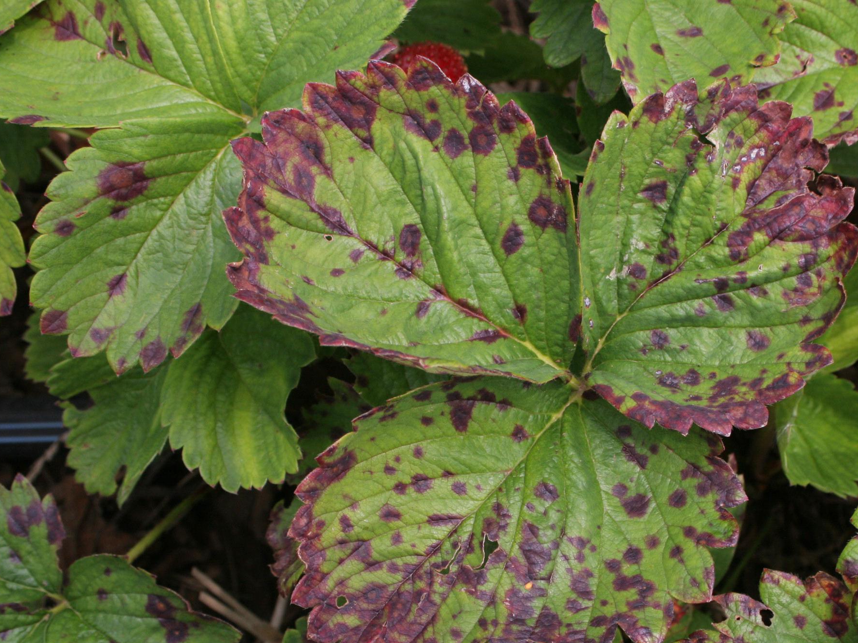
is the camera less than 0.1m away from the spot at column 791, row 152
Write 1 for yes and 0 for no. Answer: 0
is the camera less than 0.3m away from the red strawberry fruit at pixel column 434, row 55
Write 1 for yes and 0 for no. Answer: 1
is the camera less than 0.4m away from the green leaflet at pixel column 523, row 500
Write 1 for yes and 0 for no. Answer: 1
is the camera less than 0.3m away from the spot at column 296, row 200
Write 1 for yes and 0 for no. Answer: 1
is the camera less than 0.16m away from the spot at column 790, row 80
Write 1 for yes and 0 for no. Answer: 0
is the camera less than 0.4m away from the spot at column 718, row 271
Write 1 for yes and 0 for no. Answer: 1
